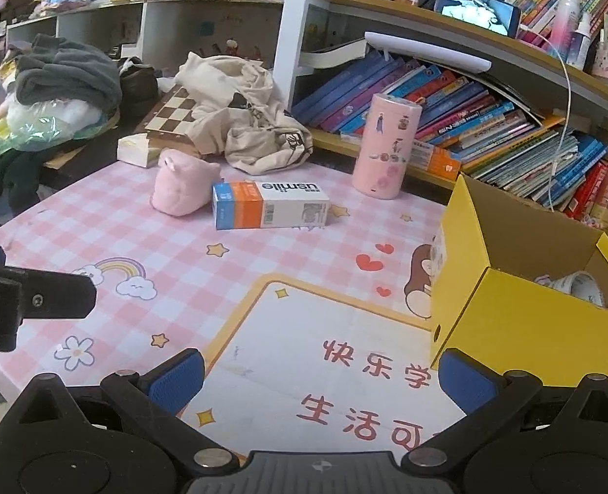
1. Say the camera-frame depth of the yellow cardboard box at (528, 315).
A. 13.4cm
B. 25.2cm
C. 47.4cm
B
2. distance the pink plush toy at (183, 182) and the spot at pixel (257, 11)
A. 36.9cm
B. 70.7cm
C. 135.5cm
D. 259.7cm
B
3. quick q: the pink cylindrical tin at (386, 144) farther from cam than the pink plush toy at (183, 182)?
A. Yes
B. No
A
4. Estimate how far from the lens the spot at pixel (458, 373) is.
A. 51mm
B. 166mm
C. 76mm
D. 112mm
D
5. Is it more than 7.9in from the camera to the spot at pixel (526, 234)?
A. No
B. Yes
B
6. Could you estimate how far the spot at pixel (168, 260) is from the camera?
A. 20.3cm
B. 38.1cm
B
